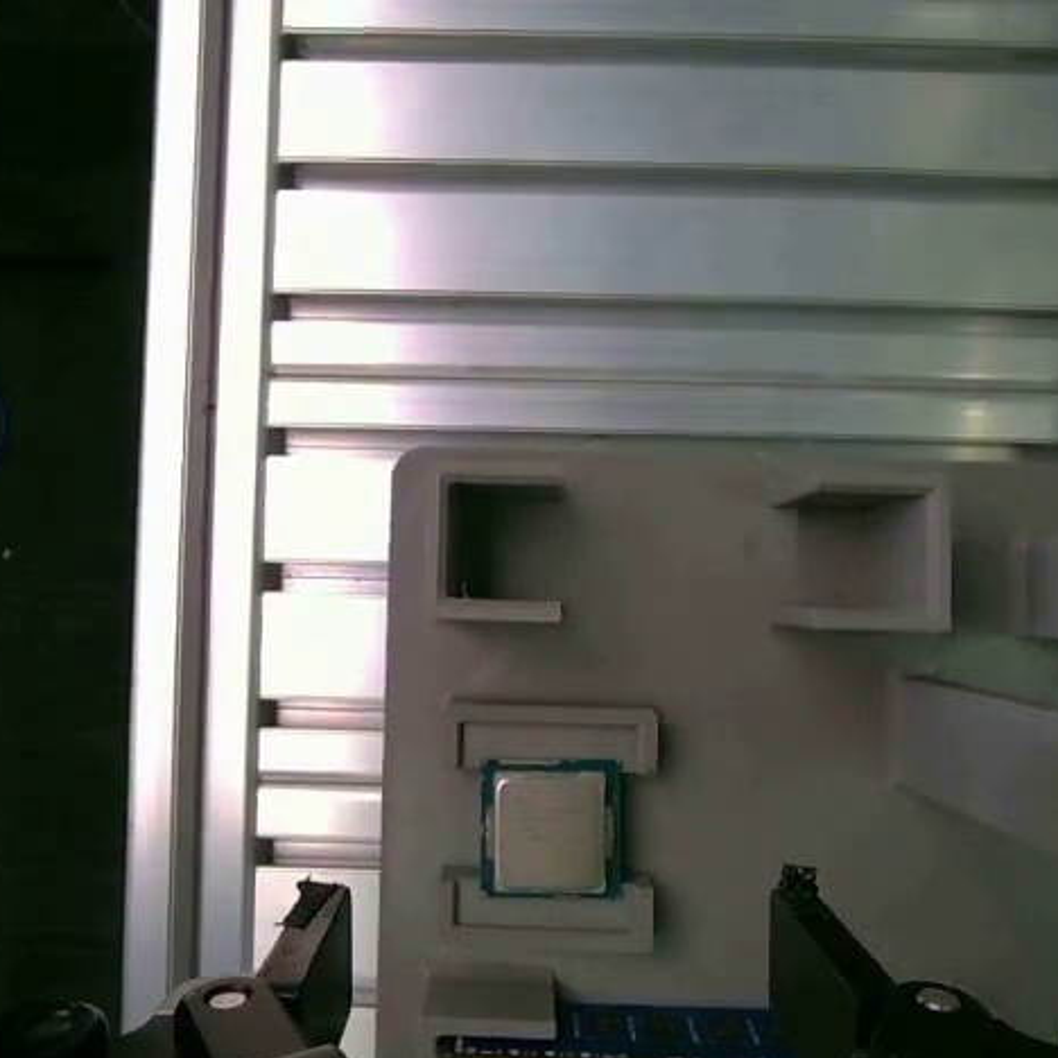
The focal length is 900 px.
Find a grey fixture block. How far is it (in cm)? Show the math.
Position in the image: (487, 733)
Edge pixels: (448, 734), (656, 740)
Span in the image = sqrt((656 - 448)**2 + (740 - 734)**2) = 208 px
True span ~ 5.6 cm
Depth = focal length * true span / span in the image = 900 * 5.6 / 208 = 24.2 cm
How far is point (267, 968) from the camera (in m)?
0.112
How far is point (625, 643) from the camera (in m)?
0.253
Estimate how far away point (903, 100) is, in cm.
26.4
